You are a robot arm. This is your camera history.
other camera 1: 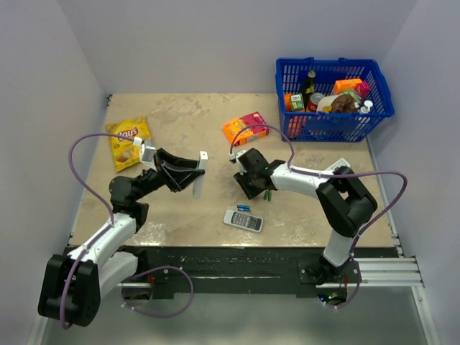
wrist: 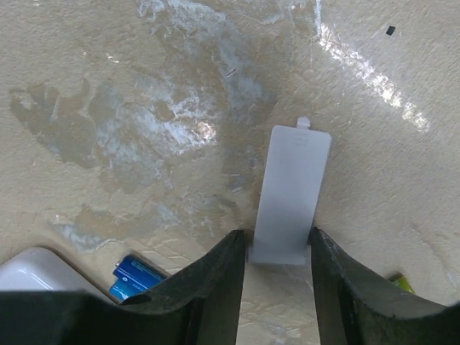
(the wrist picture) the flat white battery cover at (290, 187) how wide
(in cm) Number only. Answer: 2.4
